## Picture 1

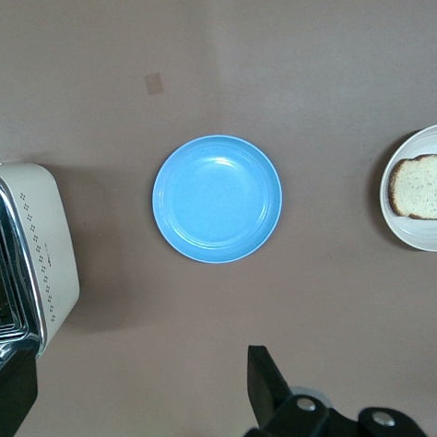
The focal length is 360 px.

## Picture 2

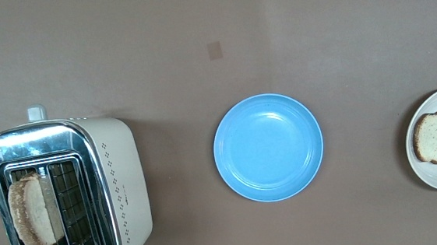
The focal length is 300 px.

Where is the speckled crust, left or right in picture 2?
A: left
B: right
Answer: A
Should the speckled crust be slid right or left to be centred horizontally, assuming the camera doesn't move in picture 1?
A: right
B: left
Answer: B
